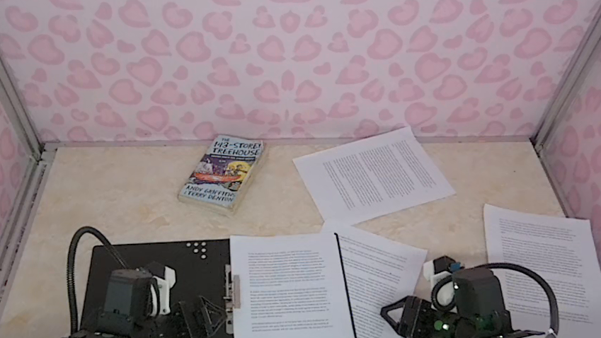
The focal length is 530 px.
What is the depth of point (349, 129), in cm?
125.3
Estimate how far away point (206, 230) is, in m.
1.080
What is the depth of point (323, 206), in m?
1.116
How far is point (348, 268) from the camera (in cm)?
101.7
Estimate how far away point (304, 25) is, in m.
1.046
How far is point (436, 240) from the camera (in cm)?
105.9
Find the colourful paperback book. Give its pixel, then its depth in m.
(219, 177), 1.133 m
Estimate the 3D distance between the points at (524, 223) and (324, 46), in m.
0.550
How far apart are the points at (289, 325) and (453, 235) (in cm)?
39.3
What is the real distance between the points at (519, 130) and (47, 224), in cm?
109.2
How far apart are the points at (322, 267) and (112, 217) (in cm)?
44.5
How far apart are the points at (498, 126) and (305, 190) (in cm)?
50.5
